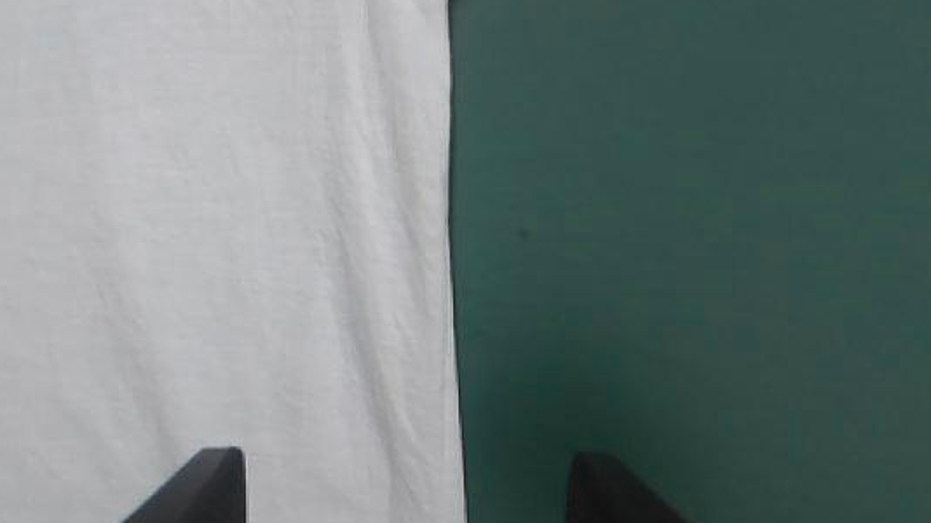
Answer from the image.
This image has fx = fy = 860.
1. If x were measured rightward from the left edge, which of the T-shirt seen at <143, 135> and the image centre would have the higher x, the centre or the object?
the centre
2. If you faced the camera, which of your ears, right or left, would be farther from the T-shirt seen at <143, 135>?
left
